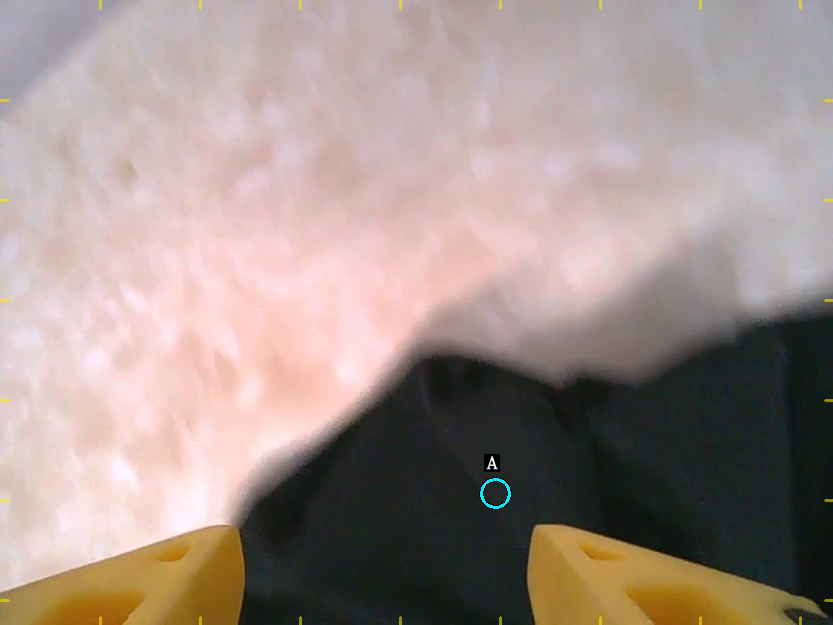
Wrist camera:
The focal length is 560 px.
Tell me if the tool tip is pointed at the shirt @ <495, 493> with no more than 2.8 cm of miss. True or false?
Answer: False.
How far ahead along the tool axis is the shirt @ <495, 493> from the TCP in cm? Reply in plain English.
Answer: For the fingertips to be even with the shirt @ <495, 493>, the arm must advance 7.7 cm.
